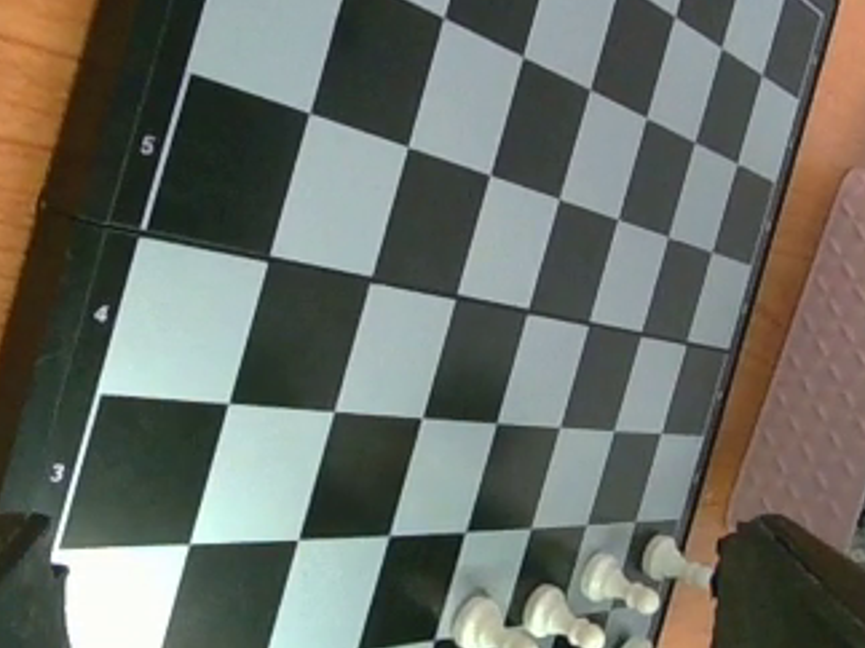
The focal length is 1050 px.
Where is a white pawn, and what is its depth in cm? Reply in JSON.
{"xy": [550, 614], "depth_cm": 32.0}
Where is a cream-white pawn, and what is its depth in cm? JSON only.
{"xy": [603, 574], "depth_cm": 34.2}
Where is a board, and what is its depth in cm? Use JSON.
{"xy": [448, 78], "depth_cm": 25.3}
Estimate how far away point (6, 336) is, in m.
0.203
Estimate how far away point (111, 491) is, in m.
0.210
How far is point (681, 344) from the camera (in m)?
0.358
